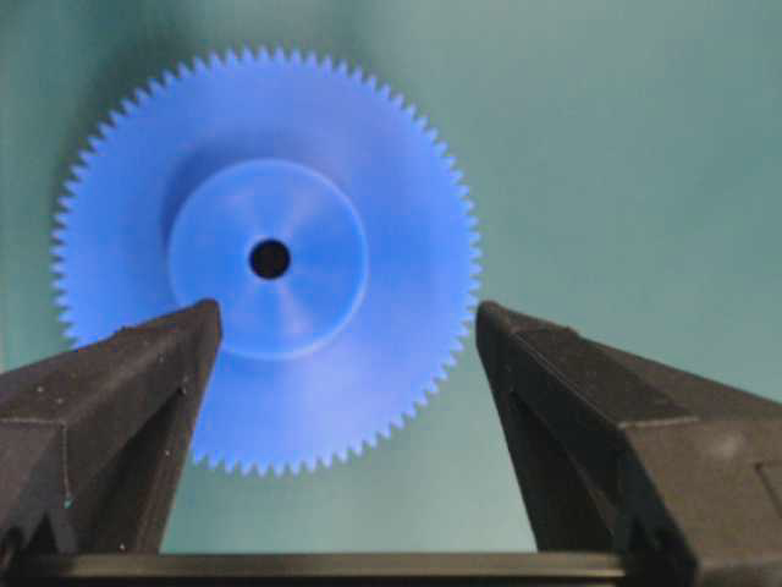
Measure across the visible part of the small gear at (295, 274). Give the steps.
Real size ≈ 12.0 cm
Endpoints: (124, 110), (425, 400)
Size in the image = √((425 - 124)² + (400 - 110)²) = 418 px
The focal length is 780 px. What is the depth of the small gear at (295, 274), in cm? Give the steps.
Distance = focal length × real size / size in the image = 780 × 12.0 / 418 = 22.4 cm
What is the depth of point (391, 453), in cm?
23.5
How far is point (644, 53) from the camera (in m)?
0.249
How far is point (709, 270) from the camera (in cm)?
24.6
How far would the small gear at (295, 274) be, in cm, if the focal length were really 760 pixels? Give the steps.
Distance = focal length × real size / size in the image = 760 × 12.0 / 418 = 21.8 cm
